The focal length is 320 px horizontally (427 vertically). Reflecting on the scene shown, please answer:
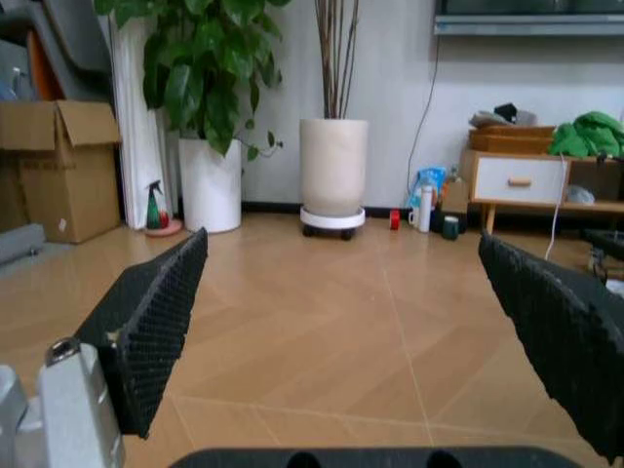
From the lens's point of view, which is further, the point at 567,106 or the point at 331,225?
the point at 567,106

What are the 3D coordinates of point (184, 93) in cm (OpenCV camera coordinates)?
(-63.4, -55.0, 160.2)

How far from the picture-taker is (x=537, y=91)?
200.9cm

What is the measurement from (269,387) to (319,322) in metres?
0.31

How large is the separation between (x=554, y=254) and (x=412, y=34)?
4.195 ft

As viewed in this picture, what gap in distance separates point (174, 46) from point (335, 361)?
143.2 centimetres

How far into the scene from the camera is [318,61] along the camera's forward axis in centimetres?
213.6

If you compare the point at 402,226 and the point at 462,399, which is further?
the point at 402,226

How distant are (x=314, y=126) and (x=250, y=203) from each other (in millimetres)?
841

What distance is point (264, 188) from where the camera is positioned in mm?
2342

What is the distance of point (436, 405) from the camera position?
773mm

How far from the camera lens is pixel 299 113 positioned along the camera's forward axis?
221.1cm

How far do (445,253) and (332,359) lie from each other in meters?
1.00

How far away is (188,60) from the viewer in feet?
5.33

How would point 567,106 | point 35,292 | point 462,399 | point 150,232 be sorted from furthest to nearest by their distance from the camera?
point 567,106 → point 150,232 → point 35,292 → point 462,399

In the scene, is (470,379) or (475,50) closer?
(470,379)

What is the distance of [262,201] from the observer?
7.741ft

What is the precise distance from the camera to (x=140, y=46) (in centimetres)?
176.2

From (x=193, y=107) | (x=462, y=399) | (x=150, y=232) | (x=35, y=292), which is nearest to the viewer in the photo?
(x=462, y=399)

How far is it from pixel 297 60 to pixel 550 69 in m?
1.61

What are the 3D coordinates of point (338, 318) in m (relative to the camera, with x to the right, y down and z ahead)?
(0.102, 0.210, 1.099)

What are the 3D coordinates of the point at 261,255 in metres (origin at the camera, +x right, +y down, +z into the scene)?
(-0.239, 0.070, 1.590)

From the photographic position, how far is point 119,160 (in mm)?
1959
